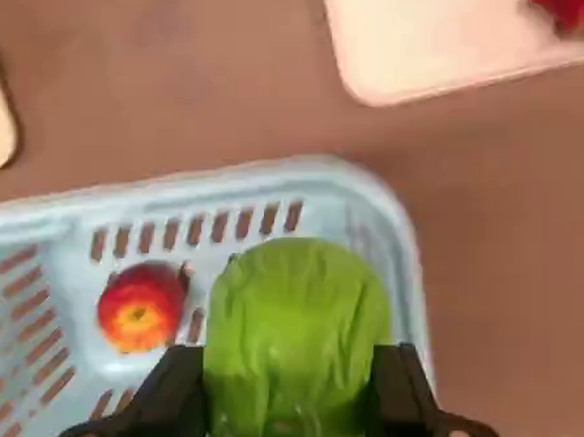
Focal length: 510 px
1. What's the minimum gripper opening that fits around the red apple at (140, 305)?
about 6.5 cm
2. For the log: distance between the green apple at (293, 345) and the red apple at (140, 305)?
about 30.9 cm
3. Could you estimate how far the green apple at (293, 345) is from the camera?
about 12.3 cm
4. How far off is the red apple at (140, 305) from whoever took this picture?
about 39.6 cm
